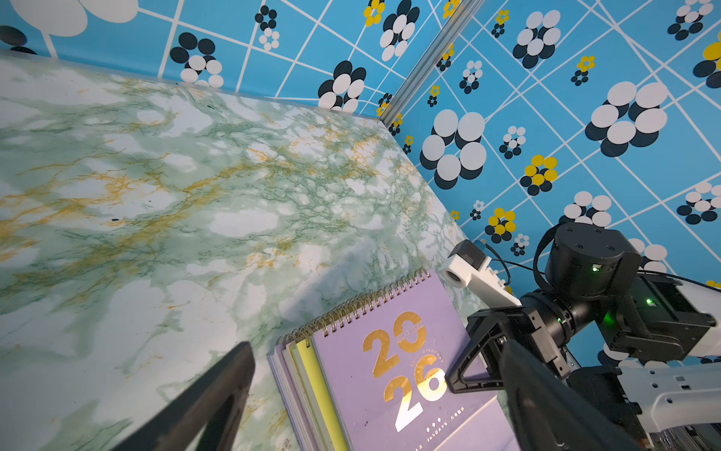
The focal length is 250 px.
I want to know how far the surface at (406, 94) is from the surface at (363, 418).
32.8 inches.
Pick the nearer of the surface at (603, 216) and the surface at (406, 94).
The surface at (603, 216).
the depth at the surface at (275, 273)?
12.5 inches.
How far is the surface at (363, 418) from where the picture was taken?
9.0 inches.
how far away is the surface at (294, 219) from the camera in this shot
15.1 inches.
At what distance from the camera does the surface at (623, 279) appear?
10.0 inches.
